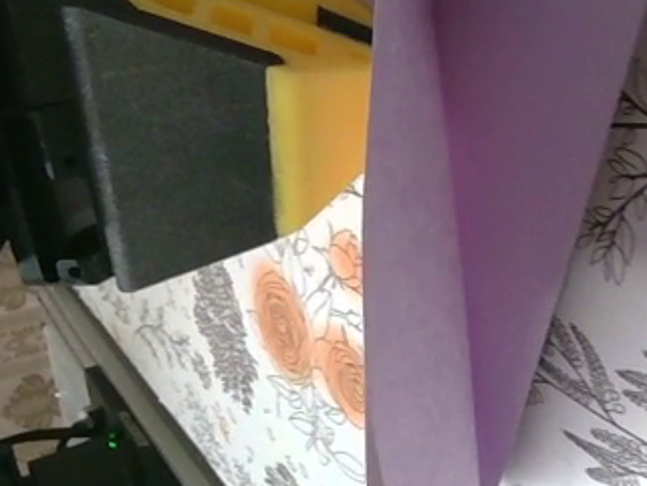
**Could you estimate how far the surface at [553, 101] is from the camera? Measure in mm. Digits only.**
128

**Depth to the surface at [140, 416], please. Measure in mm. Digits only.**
497

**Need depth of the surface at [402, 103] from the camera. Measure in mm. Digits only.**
132

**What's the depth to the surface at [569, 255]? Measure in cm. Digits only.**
14

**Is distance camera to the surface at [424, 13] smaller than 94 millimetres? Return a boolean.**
False

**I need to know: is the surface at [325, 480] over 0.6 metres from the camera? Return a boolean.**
False

